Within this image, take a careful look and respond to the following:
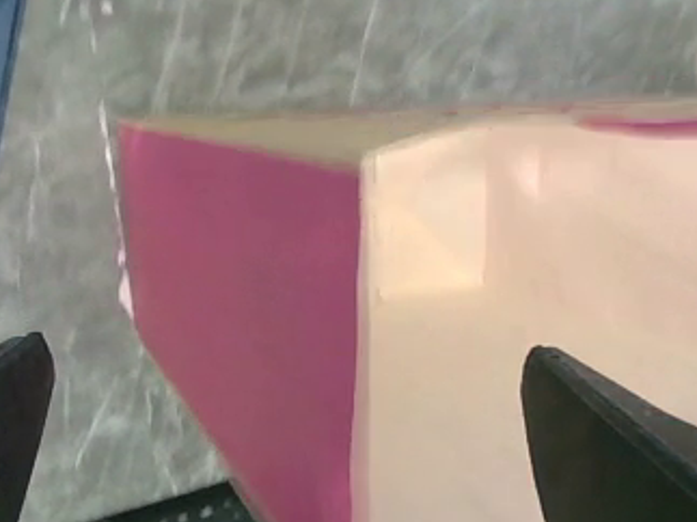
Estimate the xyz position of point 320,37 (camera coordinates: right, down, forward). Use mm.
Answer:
(-15, -120, 452)

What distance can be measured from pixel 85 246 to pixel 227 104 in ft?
0.335

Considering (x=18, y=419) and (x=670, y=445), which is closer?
(x=670, y=445)

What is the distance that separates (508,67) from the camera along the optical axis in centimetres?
51.5

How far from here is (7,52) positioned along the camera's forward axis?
1.237 feet

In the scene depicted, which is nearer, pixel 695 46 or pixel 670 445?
pixel 670 445

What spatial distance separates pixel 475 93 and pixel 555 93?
0.062 m

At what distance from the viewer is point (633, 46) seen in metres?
0.563

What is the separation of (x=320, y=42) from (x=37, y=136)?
156mm

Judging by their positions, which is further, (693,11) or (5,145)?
(693,11)

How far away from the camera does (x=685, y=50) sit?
58.6 centimetres

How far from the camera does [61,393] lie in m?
0.416

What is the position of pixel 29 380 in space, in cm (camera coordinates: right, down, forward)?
(-5.2, 1.9, 13.6)

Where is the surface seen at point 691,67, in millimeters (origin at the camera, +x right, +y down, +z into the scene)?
(237, -134, 591)

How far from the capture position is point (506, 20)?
509mm

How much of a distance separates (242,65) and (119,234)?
0.107 meters

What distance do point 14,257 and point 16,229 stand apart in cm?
1.3

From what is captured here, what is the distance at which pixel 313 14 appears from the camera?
0.448 meters

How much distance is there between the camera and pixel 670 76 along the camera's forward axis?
1.911 ft

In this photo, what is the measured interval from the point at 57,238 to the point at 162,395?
0.329 ft

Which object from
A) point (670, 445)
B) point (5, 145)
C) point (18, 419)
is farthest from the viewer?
point (5, 145)

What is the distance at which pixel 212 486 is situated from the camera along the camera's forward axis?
1.525 ft

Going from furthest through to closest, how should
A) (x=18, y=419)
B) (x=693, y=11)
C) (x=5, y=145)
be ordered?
(x=693, y=11) > (x=5, y=145) > (x=18, y=419)
